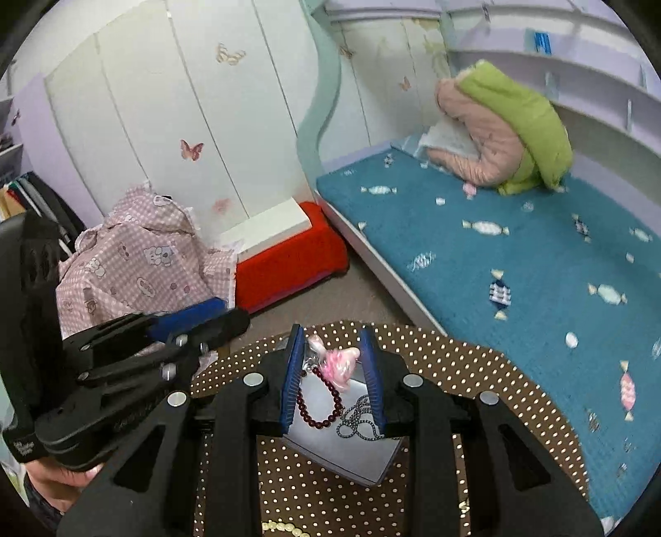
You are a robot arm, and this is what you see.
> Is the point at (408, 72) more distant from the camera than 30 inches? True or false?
True.
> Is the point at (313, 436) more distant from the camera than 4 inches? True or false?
True.
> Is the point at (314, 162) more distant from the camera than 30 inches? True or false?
True.
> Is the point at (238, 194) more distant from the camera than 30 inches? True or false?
True.
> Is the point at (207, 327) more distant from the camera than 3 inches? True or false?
True.
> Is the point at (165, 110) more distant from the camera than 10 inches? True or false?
True.
